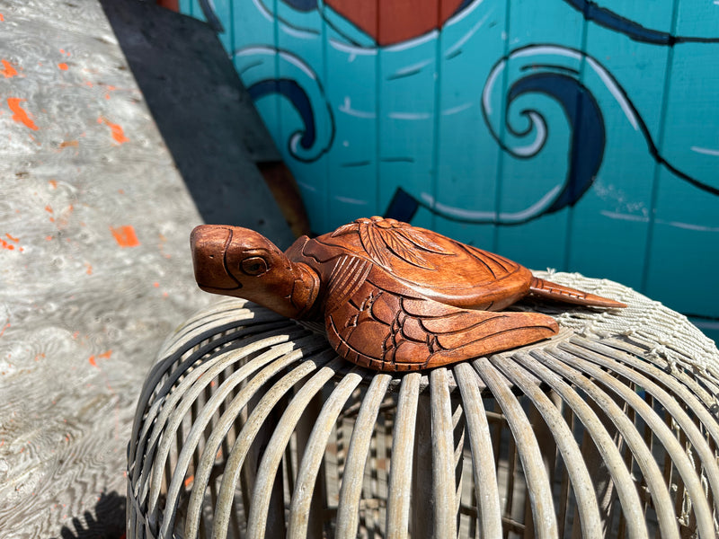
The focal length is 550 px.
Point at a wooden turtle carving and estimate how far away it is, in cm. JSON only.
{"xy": [385, 292], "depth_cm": 35.4}
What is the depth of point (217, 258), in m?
0.33
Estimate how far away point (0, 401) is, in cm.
50.9
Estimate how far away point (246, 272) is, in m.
0.34
